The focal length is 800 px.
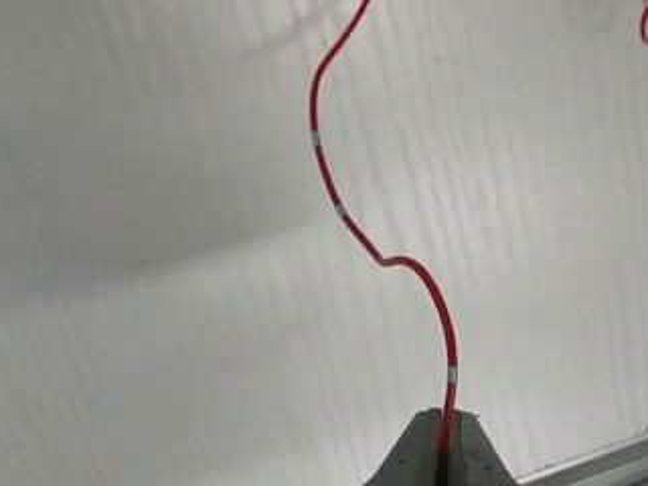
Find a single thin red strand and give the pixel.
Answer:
(331, 183)

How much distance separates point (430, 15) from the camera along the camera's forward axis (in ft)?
0.633

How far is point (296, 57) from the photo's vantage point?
7.55 inches

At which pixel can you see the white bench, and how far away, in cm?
(45,244), 19.6 cm

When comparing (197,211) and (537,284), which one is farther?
(537,284)

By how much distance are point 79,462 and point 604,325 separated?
0.153 m

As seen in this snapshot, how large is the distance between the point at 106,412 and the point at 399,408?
7.9 cm

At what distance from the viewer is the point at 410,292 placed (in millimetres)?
215

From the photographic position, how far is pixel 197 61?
0.189 meters

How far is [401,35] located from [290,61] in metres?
0.027

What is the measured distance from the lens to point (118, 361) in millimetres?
208

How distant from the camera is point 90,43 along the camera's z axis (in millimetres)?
185

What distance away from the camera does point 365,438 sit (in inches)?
8.96

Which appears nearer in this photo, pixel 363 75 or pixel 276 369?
pixel 363 75

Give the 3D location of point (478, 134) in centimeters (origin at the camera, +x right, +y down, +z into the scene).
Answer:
(3.9, -2.8, 20.4)

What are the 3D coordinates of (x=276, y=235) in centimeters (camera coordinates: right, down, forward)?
(-1.3, -0.1, 20.4)

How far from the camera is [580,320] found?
22.7 cm

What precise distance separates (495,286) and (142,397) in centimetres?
9.9
